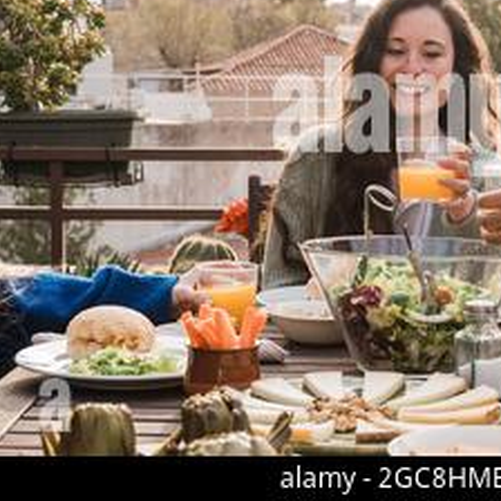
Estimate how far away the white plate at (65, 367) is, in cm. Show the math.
Opposite edges: (16, 365), (186, 360)
Real span ≈ 22.7 cm
Span in the image = √((186 - 16)² + (365 - 360)²) = 170 px
Focal length ≈ 1260 px
Depth = focal length · real span / span in the image = 1260 · 22.7 / 170 = 168.2 cm
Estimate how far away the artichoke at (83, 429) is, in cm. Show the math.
Opposite edges: (41, 430), (135, 430)
Real span ≈ 7.7 cm
Span in the image = 135 - 41 = 94 px
Depth = focal length · real span / span in the image = 1260 · 7.7 / 94 = 103.2 cm
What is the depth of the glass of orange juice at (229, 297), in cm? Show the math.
Opposite edges: (238, 262), (238, 329)
Real span ≈ 10.3 cm
Span in the image = 329 - 262 = 67 px
Depth = focal length · real span / span in the image = 1260 · 10.3 / 67 = 193.7 cm
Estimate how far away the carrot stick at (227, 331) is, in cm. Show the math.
Opposite edges: (222, 308), (231, 349)
Real span ≈ 5.2 cm
Span in the image = √((231 - 222)² + (349 - 308)²) = 42 px
Depth = focal length · real span / span in the image = 1260 · 5.2 / 42 = 156.0 cm
